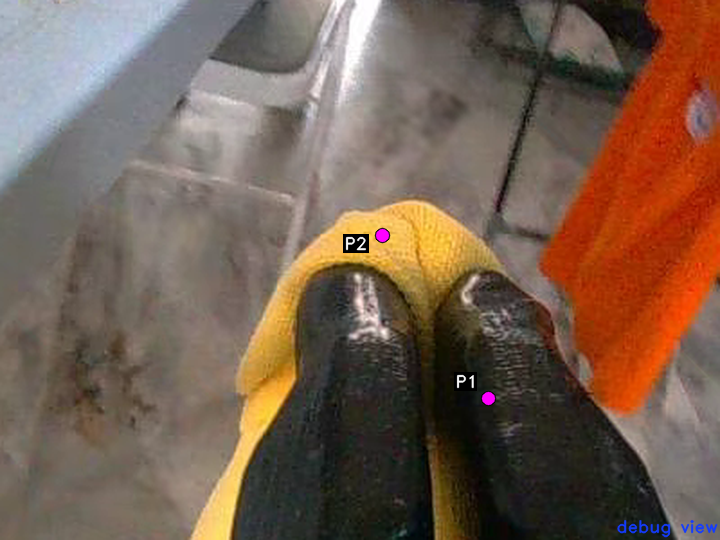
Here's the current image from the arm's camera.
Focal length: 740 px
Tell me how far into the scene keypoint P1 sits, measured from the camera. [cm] 6.9 cm
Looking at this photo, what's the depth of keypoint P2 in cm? 9.6 cm
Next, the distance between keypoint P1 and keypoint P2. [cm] 3.3 cm
